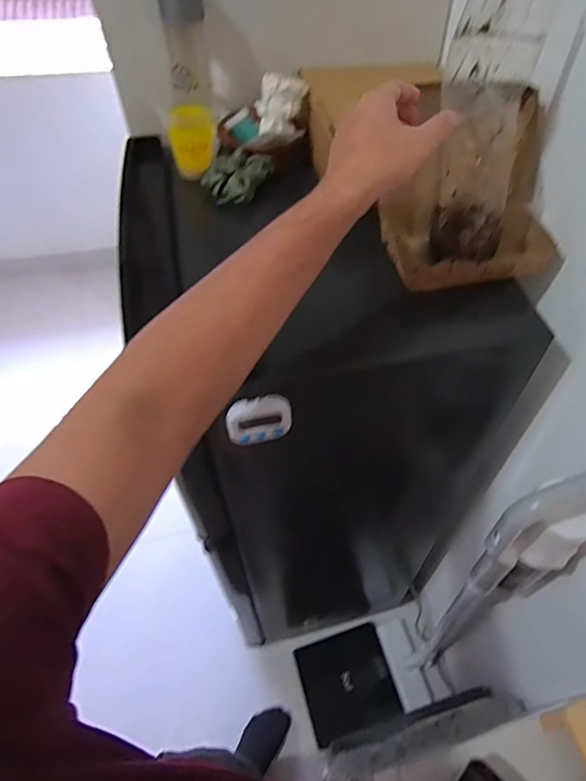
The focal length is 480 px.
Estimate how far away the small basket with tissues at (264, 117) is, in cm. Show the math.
Opposite edges: (220, 125), (305, 125)
Actual span ~ 12.9 cm
Span in the image = 305 - 220 = 85 px
Distance = focal length * actual span / span in the image = 480 * 12.9 / 85 = 72.8 cm
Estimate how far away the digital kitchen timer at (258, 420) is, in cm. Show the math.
Opposite edges: (225, 420), (292, 420)
Actual span ~ 7.5 cm
Span in the image = 292 - 225 = 67 px
Distance = focal length * actual span / span in the image = 480 * 7.5 / 67 = 53.7 cm
